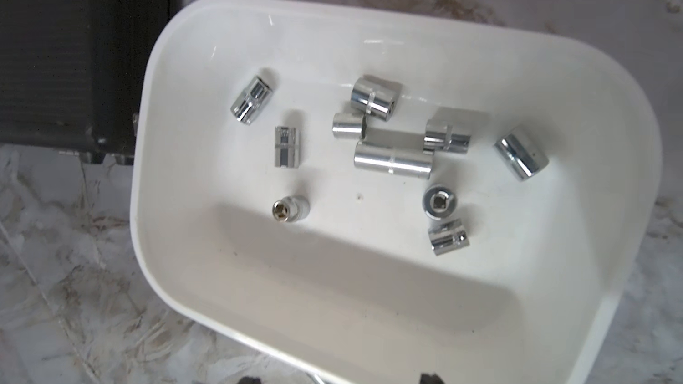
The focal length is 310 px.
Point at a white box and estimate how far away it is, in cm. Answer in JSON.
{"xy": [337, 306], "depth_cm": 21.3}
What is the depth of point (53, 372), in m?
0.325
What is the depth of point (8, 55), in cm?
20.9
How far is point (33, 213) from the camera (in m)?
0.310
